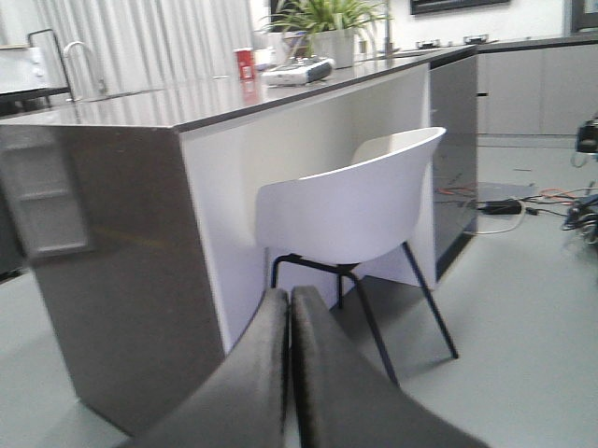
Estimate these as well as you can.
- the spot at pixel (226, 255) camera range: 1.34 m
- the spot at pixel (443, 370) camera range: 1.51 m
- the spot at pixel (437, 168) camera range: 1.88 m
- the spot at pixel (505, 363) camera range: 1.50 m
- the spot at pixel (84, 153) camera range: 0.97 m
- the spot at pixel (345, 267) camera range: 1.32 m
